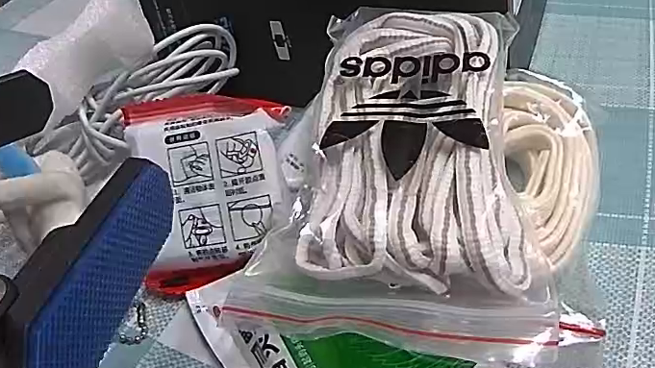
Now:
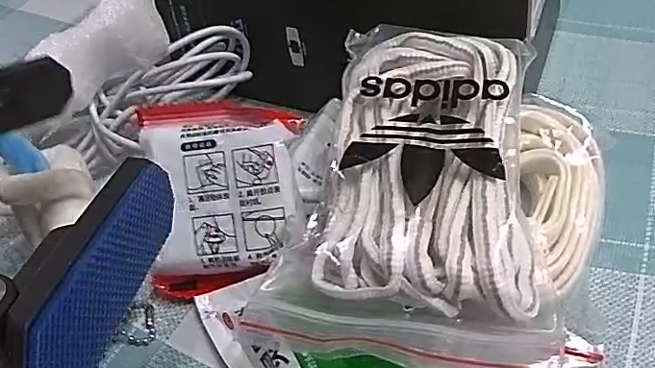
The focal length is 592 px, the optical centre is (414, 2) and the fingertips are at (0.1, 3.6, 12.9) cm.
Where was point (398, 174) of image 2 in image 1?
[380, 150]
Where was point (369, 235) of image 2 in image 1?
[352, 213]
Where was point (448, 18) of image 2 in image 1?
out of view
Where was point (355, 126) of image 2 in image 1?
[336, 106]
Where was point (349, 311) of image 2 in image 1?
[334, 292]
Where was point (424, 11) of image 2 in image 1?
out of view
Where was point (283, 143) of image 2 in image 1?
[266, 131]
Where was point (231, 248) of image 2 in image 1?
[218, 239]
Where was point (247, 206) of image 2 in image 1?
[233, 195]
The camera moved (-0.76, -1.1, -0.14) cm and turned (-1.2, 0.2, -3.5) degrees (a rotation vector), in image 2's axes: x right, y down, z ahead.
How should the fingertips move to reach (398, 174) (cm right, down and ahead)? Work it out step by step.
In image 1: (380, 150)
Lens distortion: small
Without the rotation = (380, 150) rotated by (1.2, -0.2, 3.5) degrees = (370, 135)
Disparity in y = 135 − 174 = -39 px
Pixels from centre = 135 − 2 = 133 px
Depth = (focal length × move down − pixels from centre × move ahead) ÷ disparity = (592 × (-1.1) − 133 × (-0.14)) ÷ (-39) = (-651.2 − (-18.62)) ÷ (-39) = -632.58 ÷ (-39) = 16.2 cm
Right of the camera = (x − centre x) × depth ÷ focal length = (398 − 414) × 16.2 ÷ 592 = -0.4 cm
Down from the camera = (y − centre y) × depth ÷ focal length = (174 − 2) × 16.2 ÷ 592 = 4.7 cm
From the fingertips = (right, down, depth) − fingertips = (-0.4, 4.7, 16.2) − (0.1, 3.6, 12.9) = (-0.5, 1.1, 3.3) cm
Would closing now pinch that exact spot? no
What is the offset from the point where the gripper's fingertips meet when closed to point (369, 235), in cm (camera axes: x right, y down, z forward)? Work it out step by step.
In image 1: (352, 213)
Lens distortion: too large to triangulate
Estimated depth ≈ 14.0 cm
Right of the camera ≈ -1.1 cm
Down from the camera ≈ 5.9 cm
From the fingertips = (right, down, depth) − fingertips = (-1.1, 5.9, 14.0) − (0.1, 3.6, 12.9) = (-1.2, 2.3, 1.1) cm
Would closing now pinch that exact spot? no
